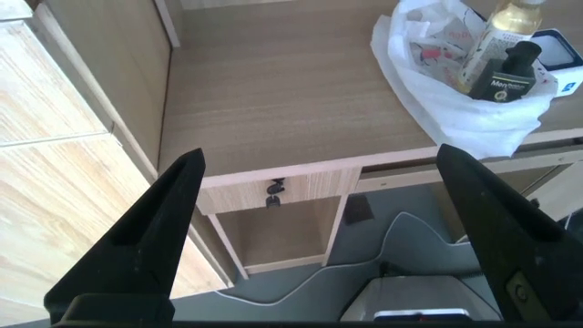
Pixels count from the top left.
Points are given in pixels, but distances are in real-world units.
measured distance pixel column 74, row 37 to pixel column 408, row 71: 41.4 cm
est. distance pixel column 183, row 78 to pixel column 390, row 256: 89.9 cm
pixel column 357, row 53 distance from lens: 59.0 cm
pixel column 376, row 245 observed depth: 109.2 cm
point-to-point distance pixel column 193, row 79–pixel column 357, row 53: 31.9 cm
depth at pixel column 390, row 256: 106.8 cm
